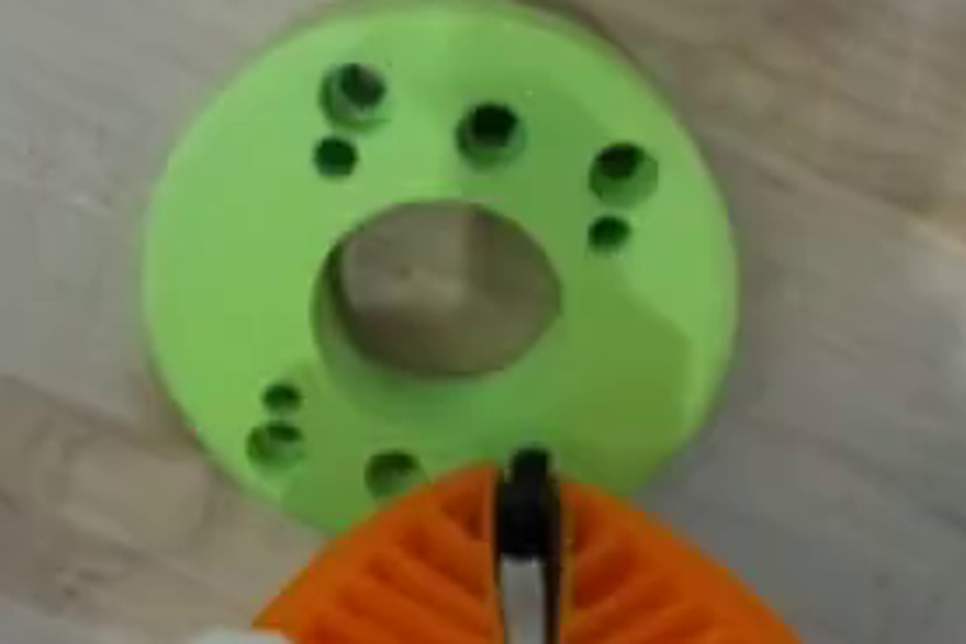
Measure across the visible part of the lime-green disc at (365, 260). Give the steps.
Real span ≈ 8.5 cm
Opposite edges: (145, 290), (721, 213)
Apparent span = √((721 - 145)² + (290 - 213)²) = 581 px
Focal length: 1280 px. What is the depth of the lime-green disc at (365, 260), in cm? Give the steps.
Distance from the camera = focal length · real span / apparent span = 1280 · 8.5 / 581 = 18.7 cm
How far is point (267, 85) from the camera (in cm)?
17.3
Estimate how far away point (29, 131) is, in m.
0.20
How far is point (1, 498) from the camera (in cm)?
22.9
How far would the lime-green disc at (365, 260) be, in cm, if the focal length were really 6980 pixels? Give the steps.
Distance from the camera = focal length · real span / apparent span = 6980 · 8.5 / 581 = 102.1 cm
